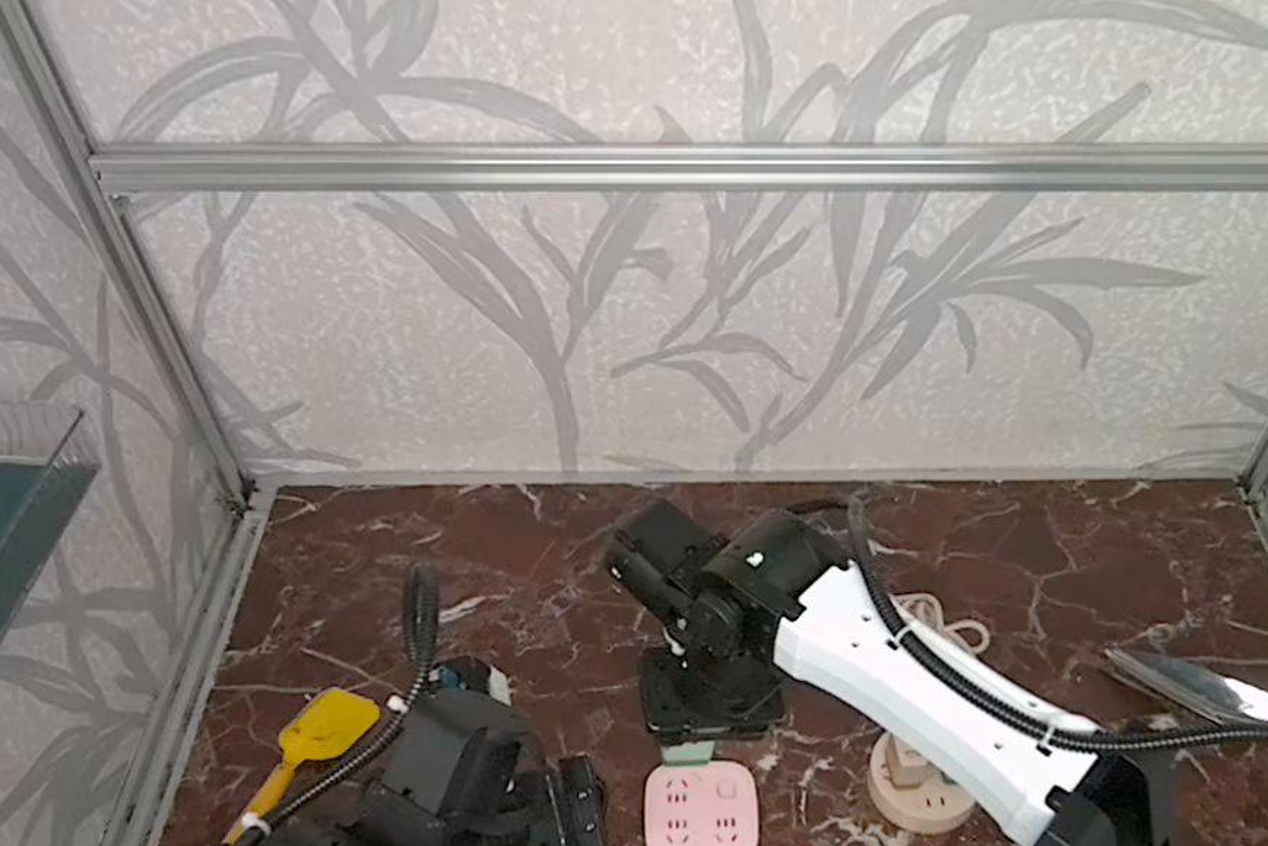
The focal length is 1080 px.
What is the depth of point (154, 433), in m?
1.127
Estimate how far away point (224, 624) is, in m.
1.137
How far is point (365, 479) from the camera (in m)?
1.275
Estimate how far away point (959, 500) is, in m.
1.233
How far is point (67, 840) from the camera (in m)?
0.969
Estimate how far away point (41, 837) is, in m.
0.929
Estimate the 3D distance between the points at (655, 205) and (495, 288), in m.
0.188
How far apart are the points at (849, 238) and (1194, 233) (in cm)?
33.9
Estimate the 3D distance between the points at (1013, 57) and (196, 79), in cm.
70.2
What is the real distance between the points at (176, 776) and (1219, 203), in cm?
112.9
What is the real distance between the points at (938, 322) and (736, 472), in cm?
29.2
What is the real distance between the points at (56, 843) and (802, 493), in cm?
81.4
